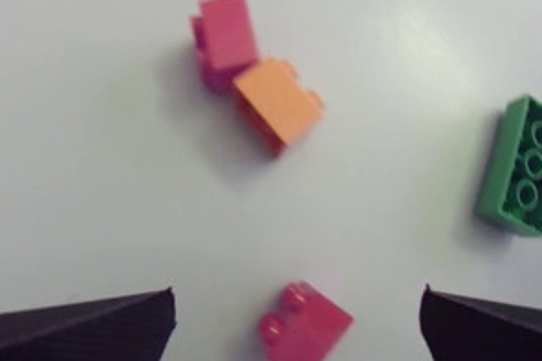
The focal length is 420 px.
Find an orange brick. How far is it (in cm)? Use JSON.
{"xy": [275, 101], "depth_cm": 15.2}
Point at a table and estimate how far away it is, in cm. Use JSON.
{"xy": [2, 112], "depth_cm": 16.6}
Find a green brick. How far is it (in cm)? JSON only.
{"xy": [522, 164], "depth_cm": 17.8}
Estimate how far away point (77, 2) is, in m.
0.17
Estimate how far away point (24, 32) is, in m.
0.17
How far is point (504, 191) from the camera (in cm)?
17.4
